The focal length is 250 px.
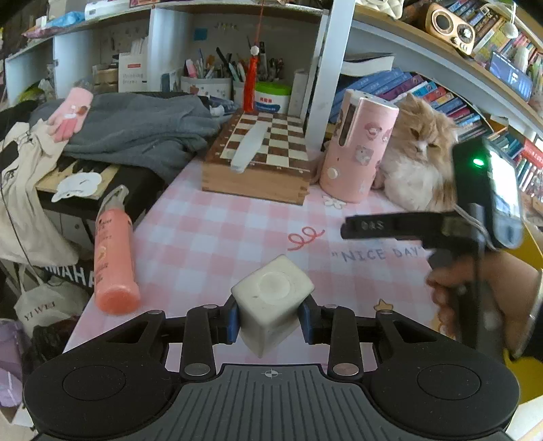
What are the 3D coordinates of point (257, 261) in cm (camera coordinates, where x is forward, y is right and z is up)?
(26.8, -1.6, -3.0)

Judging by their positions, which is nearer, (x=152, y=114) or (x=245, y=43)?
(x=152, y=114)

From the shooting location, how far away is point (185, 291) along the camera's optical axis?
8.89 inches

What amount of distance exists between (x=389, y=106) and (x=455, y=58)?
12.57 inches

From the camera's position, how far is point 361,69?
41.8 centimetres

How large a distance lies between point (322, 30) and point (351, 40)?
25.4 cm

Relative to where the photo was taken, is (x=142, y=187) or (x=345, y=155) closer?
(x=142, y=187)

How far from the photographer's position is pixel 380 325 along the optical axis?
0.084m

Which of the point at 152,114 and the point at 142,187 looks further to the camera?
the point at 152,114

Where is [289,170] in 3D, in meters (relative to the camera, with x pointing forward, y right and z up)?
(0.329, 0.022, 0.083)

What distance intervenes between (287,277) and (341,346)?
0.189 feet

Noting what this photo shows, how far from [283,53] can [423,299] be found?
0.694 m

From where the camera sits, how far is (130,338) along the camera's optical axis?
7.7cm

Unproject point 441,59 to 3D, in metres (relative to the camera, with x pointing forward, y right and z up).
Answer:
(0.408, 0.416, 0.428)

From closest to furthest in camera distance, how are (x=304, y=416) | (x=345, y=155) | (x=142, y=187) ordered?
(x=304, y=416), (x=142, y=187), (x=345, y=155)

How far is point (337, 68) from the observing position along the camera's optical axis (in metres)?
0.391

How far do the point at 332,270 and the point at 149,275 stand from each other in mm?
195

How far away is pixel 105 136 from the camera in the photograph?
1.097 feet

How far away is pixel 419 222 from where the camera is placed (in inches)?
6.63

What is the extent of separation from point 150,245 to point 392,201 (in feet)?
1.260

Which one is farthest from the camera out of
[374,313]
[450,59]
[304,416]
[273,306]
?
[450,59]

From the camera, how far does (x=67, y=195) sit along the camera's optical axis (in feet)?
0.860

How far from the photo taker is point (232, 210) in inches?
12.73
